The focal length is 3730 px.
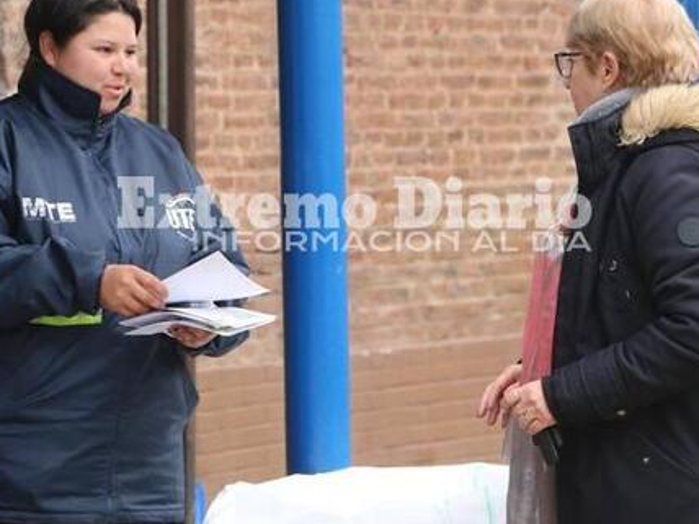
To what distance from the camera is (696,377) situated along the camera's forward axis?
6.92 m

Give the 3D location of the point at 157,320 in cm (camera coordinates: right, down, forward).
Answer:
(-39, 12, 750)

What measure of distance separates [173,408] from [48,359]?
0.41 metres

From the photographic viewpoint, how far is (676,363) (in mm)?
6856

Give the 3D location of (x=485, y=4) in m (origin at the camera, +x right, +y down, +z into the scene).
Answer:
(0.59, -1.12, 16.15)

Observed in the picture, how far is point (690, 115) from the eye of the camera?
23.0ft

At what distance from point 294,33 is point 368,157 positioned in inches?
233

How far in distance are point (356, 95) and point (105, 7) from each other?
24.0 ft

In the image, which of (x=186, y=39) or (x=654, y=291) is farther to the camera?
(x=186, y=39)

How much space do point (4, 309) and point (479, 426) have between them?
8815 mm

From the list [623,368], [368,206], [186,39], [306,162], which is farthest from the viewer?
[368,206]

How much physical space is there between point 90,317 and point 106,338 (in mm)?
67

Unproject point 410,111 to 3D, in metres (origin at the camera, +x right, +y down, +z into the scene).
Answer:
(0.26, -0.63, 15.57)

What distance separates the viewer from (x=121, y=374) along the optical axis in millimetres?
7727

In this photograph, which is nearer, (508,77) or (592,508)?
(592,508)

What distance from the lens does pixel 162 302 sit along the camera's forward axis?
748cm

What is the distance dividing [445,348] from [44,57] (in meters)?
8.03

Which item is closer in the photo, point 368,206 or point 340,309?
point 340,309

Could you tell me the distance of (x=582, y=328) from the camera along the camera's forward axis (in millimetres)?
7137

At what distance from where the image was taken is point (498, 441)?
16259 mm

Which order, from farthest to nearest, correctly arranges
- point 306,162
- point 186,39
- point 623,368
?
1. point 186,39
2. point 306,162
3. point 623,368

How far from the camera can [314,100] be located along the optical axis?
9.30 m

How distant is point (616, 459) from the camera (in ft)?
23.3
